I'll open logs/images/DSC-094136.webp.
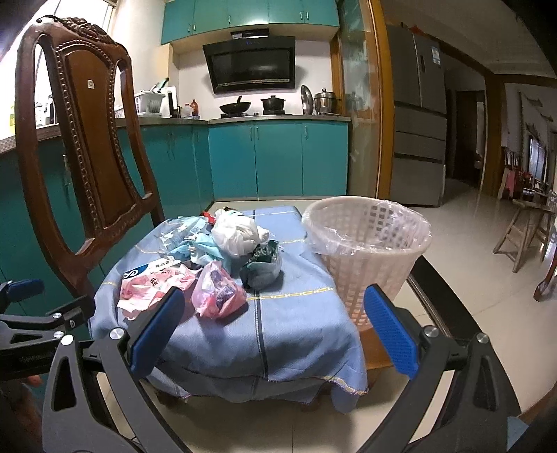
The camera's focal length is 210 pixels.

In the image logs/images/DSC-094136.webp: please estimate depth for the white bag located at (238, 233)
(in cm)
34.0
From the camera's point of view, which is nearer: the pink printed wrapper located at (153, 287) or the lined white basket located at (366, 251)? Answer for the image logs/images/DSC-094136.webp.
pink printed wrapper
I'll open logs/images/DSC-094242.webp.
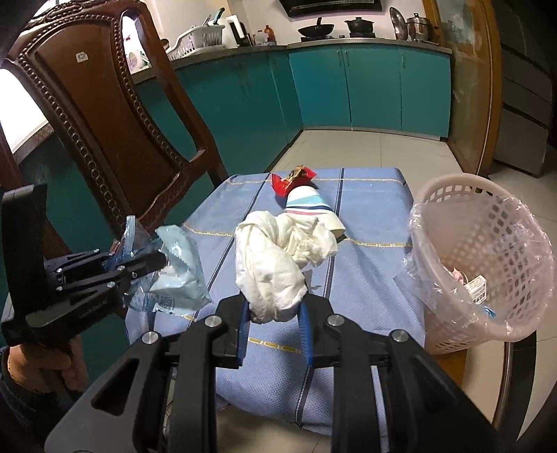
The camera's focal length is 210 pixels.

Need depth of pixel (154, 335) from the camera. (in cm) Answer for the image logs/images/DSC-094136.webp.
7.5
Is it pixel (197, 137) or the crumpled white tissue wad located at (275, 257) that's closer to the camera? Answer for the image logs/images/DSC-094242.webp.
crumpled white tissue wad located at (275, 257)
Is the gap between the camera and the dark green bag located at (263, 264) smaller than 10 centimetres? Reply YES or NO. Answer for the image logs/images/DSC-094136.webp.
NO.
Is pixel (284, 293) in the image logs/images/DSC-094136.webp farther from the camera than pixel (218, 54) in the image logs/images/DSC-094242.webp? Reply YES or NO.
NO.
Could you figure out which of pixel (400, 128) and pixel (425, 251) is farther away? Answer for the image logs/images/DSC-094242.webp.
pixel (400, 128)
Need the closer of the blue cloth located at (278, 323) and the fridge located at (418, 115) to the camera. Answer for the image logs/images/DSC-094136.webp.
blue cloth
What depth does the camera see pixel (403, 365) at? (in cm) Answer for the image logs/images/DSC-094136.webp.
6.1
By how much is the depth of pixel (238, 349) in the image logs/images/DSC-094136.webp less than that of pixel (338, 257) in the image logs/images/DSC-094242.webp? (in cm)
4.0
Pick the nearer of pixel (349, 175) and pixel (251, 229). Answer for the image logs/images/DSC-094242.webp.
pixel (251, 229)
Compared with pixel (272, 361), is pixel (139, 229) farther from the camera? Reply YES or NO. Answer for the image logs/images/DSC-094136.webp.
YES.
